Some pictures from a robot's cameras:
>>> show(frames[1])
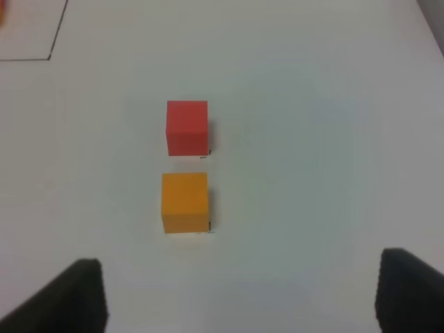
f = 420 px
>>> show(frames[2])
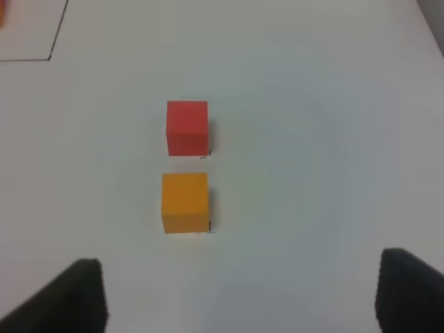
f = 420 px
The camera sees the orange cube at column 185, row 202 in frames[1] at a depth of 36.4cm.
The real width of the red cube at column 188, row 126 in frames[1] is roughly 4.1cm.
